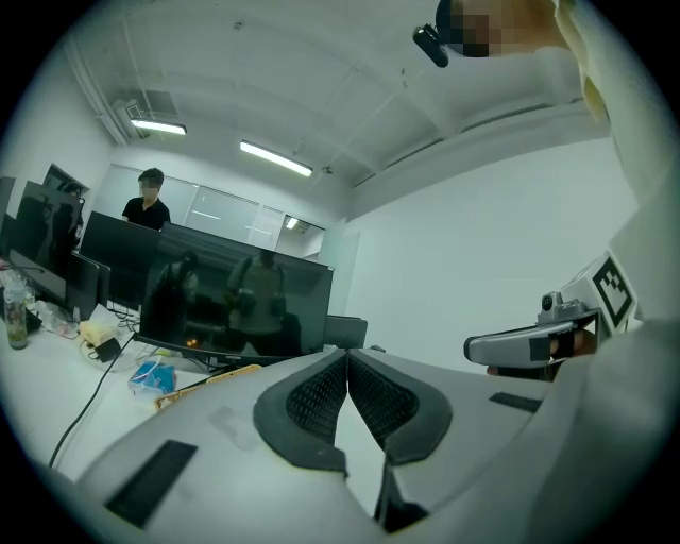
The straight-line distance between the surface at x=235, y=157 and the surface at x=321, y=192 is 1.8 metres.
By my estimate, the surface at x=203, y=312 is 0.4 metres from the camera.
The surface at x=230, y=225 is more remote from the camera than the surface at x=207, y=373 by 1.9 metres.
The vector from the surface at x=203, y=312 to the surface at x=207, y=373 has a length of 0.2 metres.
